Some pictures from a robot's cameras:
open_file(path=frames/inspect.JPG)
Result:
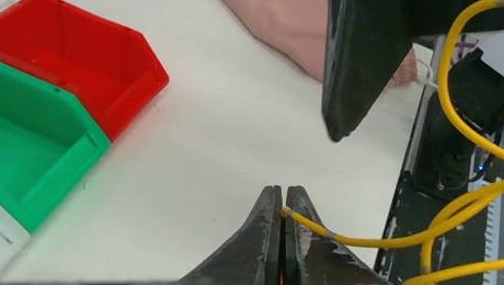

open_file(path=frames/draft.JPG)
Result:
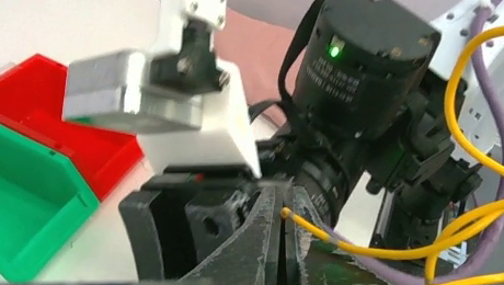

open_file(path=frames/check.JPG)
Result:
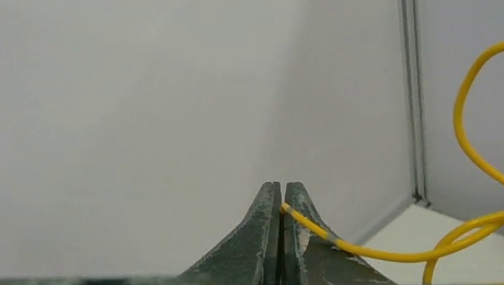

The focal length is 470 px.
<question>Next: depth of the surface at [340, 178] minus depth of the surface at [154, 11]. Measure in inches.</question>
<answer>12.1 in</answer>
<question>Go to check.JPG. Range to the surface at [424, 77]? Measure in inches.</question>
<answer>38.7 in</answer>
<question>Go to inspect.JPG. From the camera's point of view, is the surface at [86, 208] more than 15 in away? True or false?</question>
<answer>true</answer>
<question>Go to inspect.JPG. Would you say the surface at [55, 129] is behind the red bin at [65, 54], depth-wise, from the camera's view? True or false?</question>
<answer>false</answer>
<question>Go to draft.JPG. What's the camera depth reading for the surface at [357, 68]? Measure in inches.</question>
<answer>8.2 in</answer>
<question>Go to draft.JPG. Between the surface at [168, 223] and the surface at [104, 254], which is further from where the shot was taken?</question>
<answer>the surface at [104, 254]</answer>
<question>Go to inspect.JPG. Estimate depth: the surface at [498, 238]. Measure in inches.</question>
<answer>21.4 in</answer>
